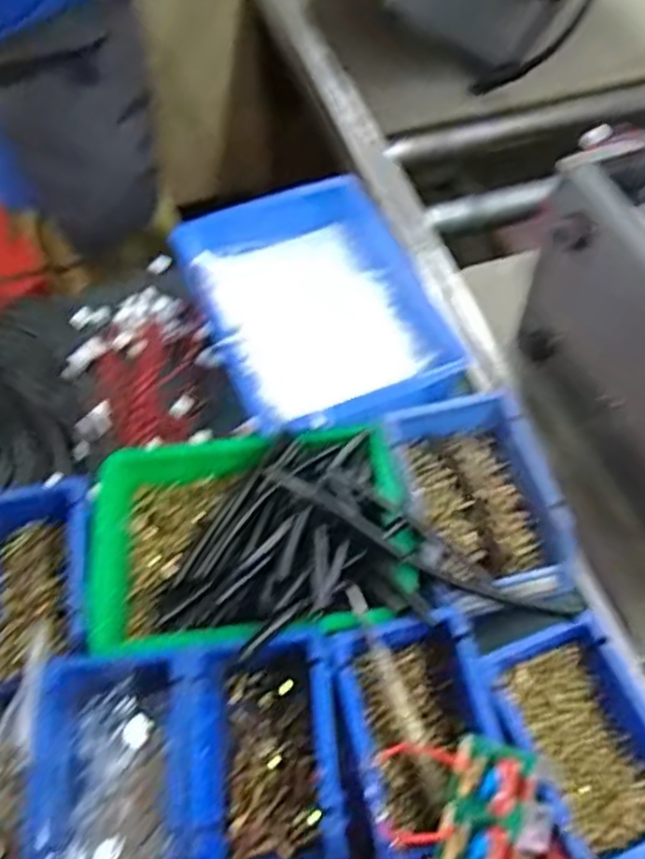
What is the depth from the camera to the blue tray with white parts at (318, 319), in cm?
71.9
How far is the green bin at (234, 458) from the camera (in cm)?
58.7
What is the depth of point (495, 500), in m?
0.583
